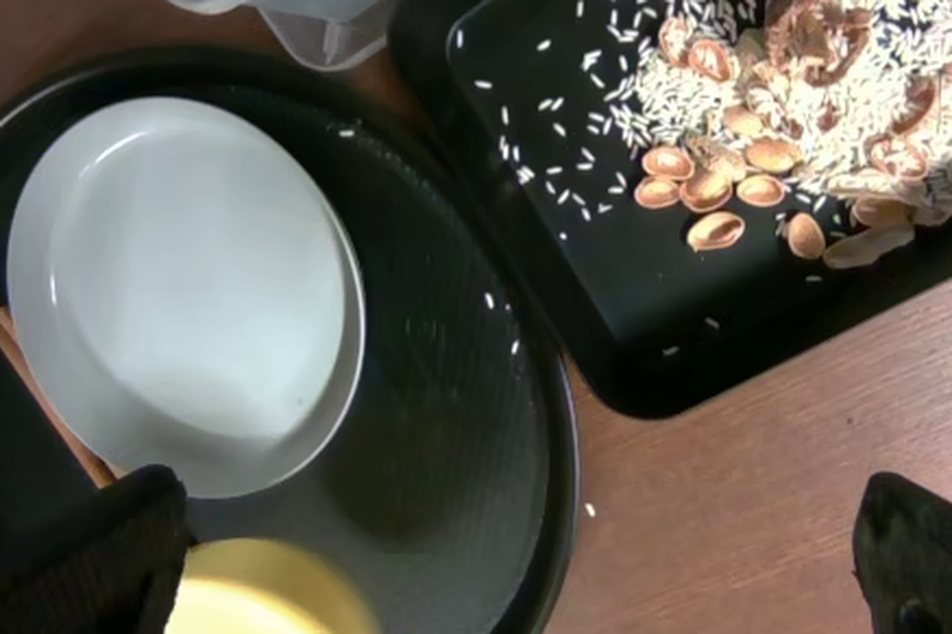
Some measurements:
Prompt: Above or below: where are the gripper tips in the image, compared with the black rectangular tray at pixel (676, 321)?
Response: below

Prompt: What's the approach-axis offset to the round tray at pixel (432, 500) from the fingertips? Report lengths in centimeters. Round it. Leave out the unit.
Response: 18

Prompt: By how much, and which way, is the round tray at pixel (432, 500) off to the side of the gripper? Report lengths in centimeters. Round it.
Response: left by 4

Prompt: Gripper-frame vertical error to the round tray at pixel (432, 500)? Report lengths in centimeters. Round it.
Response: down by 17

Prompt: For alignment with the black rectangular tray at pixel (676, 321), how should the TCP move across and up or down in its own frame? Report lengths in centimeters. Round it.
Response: right by 7, down by 8

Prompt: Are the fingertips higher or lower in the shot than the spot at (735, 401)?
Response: lower

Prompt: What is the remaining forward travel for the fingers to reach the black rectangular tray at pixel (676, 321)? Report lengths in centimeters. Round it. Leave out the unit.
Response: 18

